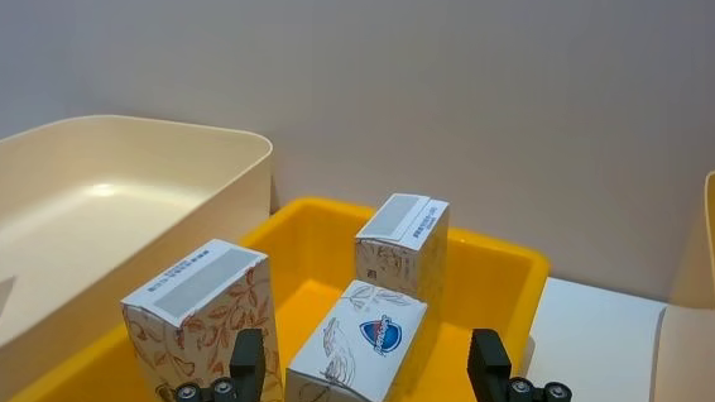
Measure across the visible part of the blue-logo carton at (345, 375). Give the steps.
Actual size ≈ 3.5 cm
Endpoints: (296, 354), (388, 395)
Size in the image = √((388 − 296)² + (395 − 354)²) = 101 px
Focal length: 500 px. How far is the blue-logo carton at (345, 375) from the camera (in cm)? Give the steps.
Distance = focal length × actual size ÷ size in the image = 500 × 3.5 ÷ 101 = 17.3 cm
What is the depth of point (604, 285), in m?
0.399
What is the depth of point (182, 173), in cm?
51.0
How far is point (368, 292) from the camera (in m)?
0.209
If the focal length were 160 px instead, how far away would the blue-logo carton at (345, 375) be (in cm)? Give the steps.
Distance = focal length × actual size ÷ size in the image = 160 × 3.5 ÷ 101 = 5.5 cm
